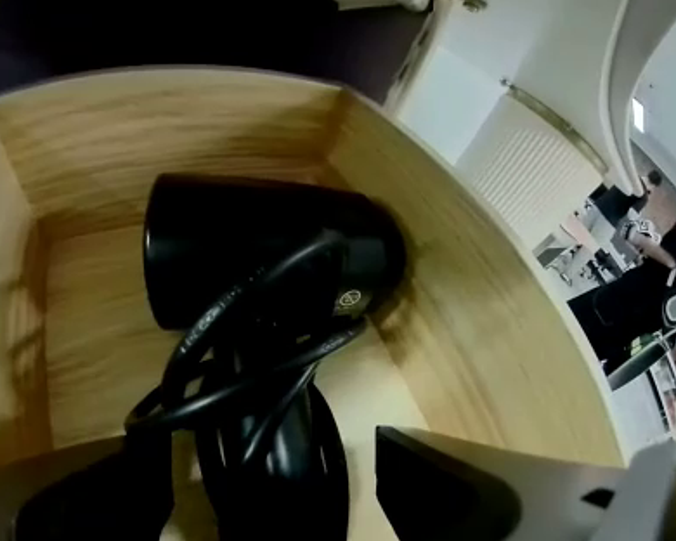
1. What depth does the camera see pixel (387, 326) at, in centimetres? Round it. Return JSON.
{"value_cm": 16}
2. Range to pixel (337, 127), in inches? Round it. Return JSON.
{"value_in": 7}
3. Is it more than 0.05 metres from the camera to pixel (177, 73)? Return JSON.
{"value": true}
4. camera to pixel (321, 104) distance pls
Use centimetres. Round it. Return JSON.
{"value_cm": 16}
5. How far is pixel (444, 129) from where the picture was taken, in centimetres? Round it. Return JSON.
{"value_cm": 58}
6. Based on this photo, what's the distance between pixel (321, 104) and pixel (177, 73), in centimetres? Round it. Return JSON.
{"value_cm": 9}
